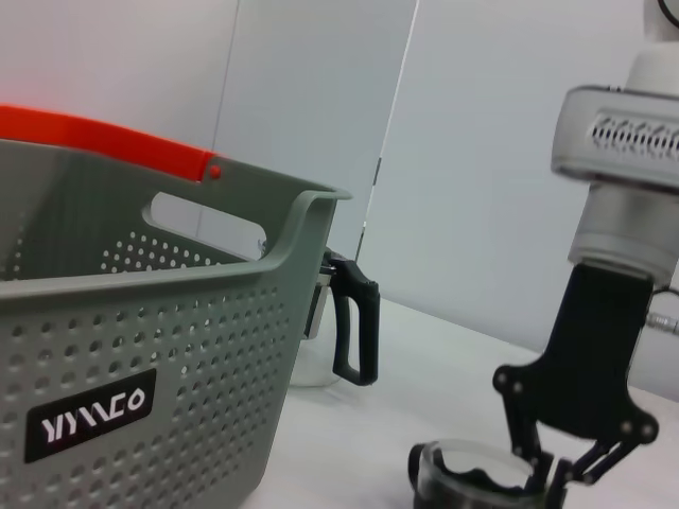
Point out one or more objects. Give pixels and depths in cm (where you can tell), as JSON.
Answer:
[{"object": "black handle", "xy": [350, 318]}, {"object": "grey storage bin", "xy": [127, 350], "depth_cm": 25.2}]

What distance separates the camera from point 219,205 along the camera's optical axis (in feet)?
1.470

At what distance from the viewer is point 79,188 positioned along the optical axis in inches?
19.03

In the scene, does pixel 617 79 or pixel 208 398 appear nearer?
pixel 208 398

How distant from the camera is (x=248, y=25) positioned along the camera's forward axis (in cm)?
63.4

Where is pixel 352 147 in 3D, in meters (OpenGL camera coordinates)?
(0.028, 0.153, -0.885)

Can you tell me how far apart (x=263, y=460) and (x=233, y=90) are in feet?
1.285

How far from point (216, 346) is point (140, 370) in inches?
1.92

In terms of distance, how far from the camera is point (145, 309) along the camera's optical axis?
10.03 inches

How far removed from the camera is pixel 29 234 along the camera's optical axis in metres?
0.474

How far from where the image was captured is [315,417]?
1.748 ft

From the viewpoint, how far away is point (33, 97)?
1.532 ft

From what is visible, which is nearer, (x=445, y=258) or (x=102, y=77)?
(x=102, y=77)

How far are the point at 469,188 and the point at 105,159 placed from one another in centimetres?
56.2

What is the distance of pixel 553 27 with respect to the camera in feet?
2.769

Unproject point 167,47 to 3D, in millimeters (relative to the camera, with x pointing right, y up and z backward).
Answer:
(-141, 181, -556)

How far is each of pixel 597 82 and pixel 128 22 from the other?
0.590 meters

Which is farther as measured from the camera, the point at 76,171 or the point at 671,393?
the point at 671,393
